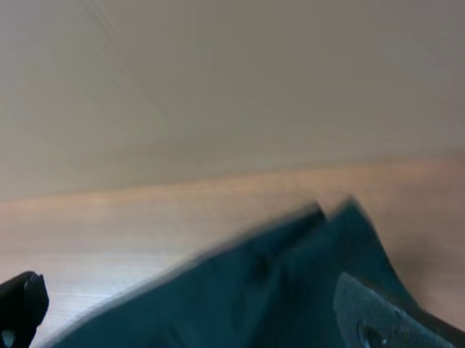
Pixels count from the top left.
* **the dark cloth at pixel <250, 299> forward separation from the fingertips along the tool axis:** 12.4 centimetres
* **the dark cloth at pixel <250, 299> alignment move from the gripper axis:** right 4.9 centimetres and down 13.4 centimetres
